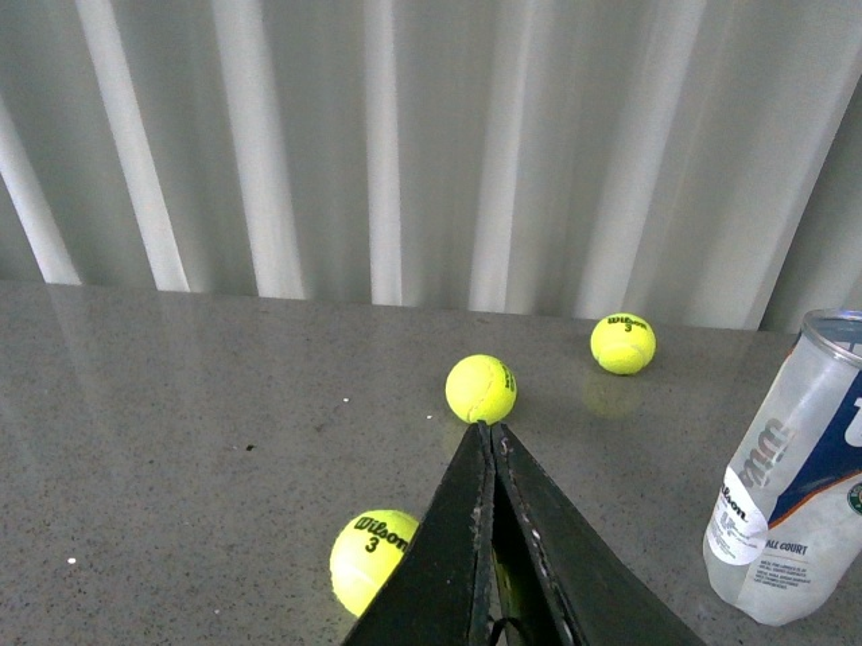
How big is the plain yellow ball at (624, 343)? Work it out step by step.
Actual size ≈ 6.8 cm
Edge pixels: (590, 343), (655, 343)
Size in pixels = 655 - 590 = 65 px
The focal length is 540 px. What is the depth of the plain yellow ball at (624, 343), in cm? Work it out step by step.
Distance from the camera = focal length * actual size / size in pixels = 540 * 6.8 / 65 = 56.5 cm
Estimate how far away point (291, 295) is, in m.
0.736
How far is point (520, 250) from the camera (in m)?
0.676
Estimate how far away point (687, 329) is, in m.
0.722
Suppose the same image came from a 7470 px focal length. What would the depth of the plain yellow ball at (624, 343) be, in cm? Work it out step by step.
Distance from the camera = focal length * actual size / size in pixels = 7470 * 6.8 / 65 = 781.5 cm
